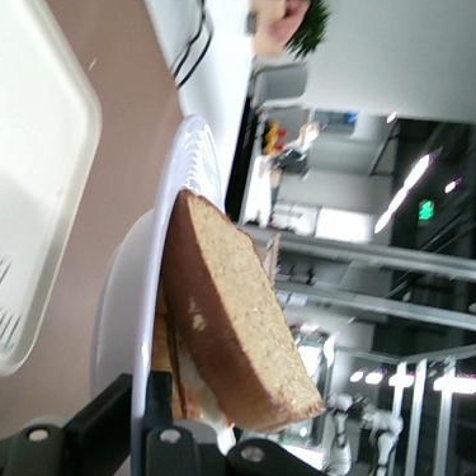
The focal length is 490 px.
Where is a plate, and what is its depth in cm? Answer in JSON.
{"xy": [121, 350], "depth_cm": 16.5}
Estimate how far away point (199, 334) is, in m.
0.159
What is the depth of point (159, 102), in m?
0.720
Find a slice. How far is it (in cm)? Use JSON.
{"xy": [229, 316], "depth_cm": 15.6}
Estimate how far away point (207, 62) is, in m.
1.002
